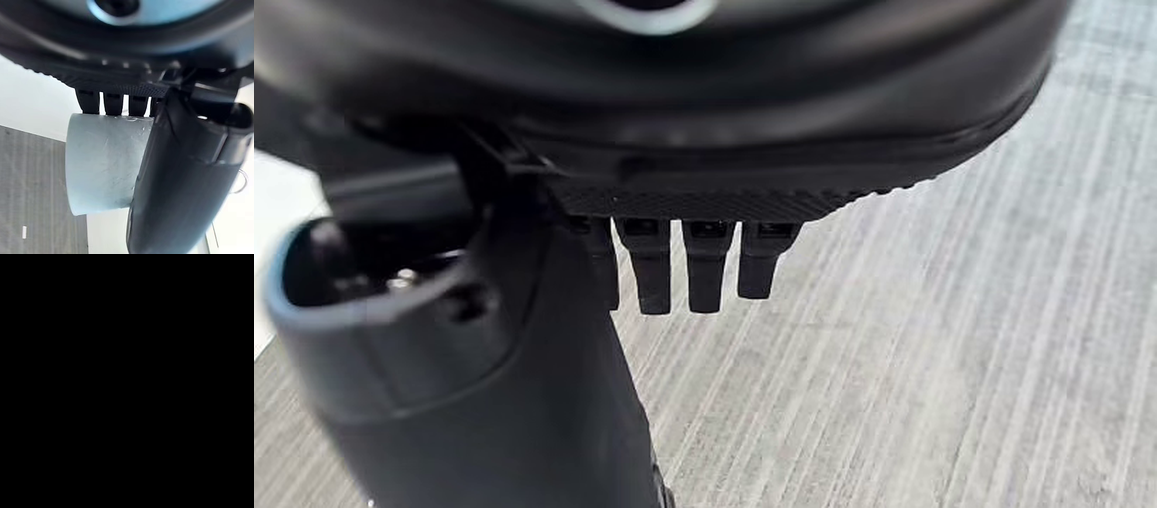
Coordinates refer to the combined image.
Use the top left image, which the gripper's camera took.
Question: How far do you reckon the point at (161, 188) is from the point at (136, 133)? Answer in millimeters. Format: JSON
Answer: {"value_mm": 52}

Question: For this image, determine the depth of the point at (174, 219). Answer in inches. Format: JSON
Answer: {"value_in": 2.4}

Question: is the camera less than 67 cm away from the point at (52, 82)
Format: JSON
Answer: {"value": true}

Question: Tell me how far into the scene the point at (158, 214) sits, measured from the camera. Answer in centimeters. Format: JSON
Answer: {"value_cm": 6.3}

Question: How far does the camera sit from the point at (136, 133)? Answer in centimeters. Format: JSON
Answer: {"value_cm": 10.7}

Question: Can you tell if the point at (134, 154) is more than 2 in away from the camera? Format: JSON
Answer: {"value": true}

